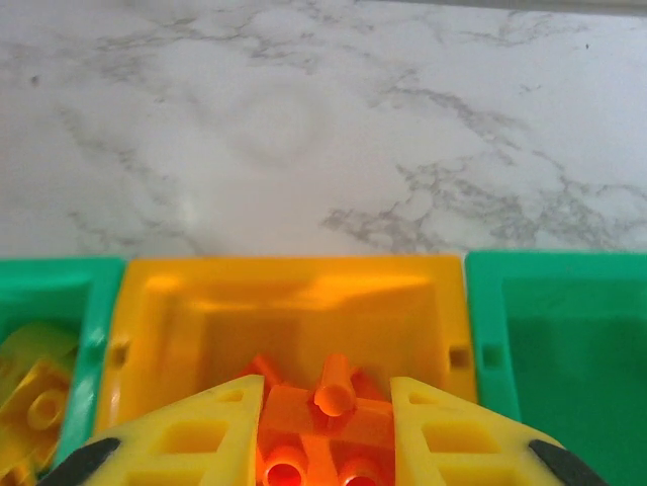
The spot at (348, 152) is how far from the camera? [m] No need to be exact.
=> I'd estimate 0.24 m.
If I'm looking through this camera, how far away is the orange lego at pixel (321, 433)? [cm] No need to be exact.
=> Maybe 9 cm.
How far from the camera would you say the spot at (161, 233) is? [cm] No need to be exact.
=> It's about 23 cm away.
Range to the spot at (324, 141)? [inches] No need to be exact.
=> I'd say 10 in.
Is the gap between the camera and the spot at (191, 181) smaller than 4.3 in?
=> no
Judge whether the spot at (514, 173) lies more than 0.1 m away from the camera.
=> yes
